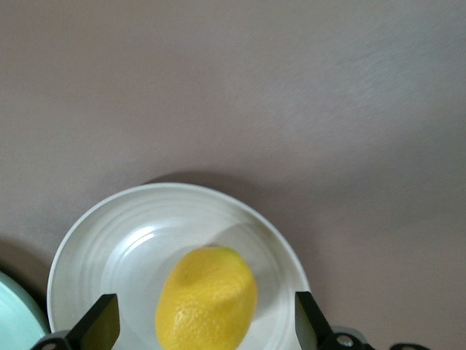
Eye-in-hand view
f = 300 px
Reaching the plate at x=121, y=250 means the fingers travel 7 cm left, 0 cm up and 7 cm forward.
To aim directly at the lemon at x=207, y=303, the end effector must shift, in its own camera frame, down.
